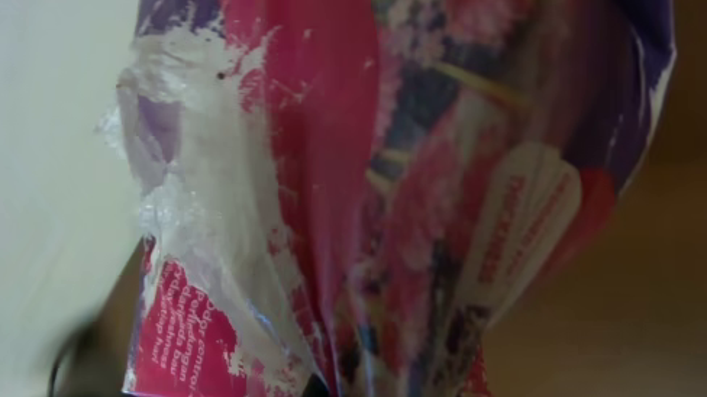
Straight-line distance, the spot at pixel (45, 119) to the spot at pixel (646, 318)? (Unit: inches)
About 11.5 inches apart.
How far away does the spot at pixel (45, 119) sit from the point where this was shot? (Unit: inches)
I'd say 9.7 inches.
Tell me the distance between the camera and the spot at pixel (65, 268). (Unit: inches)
Looks like 12.9 inches.
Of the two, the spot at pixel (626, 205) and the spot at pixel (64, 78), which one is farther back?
Probably the spot at pixel (64, 78).
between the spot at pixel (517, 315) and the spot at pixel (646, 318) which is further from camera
That would be the spot at pixel (517, 315).
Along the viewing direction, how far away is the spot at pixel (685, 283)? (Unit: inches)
I'd estimate 6.5 inches.
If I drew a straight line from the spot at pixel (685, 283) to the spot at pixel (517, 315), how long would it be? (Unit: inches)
approx 2.5 inches
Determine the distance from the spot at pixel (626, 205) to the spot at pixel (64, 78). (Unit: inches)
Close to 10.4 inches.
